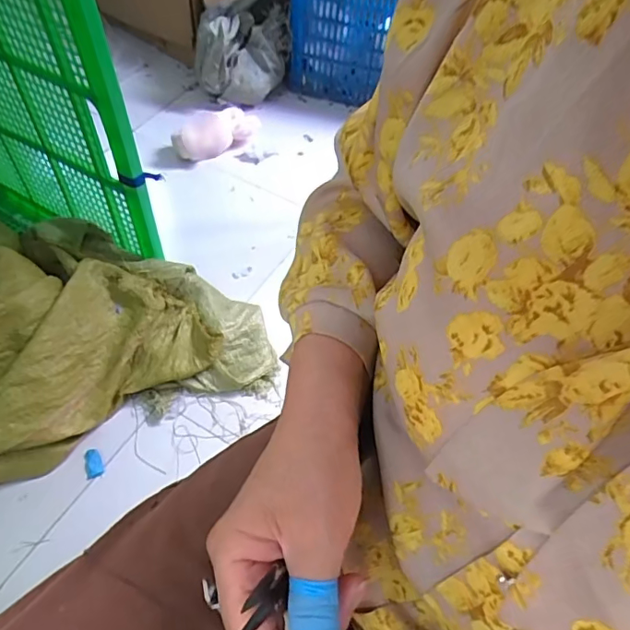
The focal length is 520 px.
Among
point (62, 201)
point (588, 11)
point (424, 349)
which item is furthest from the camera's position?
point (62, 201)

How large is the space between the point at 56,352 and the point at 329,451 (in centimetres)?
76.4

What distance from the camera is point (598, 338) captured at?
0.20m

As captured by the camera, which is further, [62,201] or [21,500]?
[62,201]

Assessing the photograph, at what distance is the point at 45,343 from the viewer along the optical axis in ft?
2.77

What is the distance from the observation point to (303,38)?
151.2cm

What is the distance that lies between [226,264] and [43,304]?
41.0 cm

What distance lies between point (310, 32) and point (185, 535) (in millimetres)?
1515

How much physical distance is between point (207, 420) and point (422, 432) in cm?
76.0

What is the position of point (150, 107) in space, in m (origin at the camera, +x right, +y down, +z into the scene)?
(-0.487, -0.610, 1.540)

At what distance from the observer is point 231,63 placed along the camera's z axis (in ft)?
4.84

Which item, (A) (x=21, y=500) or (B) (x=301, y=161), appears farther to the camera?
(B) (x=301, y=161)

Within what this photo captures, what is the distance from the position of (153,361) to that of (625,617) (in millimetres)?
859

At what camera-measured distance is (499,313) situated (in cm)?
20.7

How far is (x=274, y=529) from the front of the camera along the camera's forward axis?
0.22 metres

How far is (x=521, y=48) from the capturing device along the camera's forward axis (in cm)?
21.7

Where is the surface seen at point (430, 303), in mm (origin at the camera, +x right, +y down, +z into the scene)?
(50, -4, 231)

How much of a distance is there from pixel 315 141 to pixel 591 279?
1405mm

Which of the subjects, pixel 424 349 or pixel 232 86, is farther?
pixel 232 86

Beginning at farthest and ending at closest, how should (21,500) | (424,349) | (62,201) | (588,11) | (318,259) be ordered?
1. (62,201)
2. (21,500)
3. (318,259)
4. (424,349)
5. (588,11)

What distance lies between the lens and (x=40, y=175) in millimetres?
1074

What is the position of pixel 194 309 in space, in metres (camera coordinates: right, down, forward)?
(-0.239, -0.010, 1.005)

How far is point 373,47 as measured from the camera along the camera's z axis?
1469mm
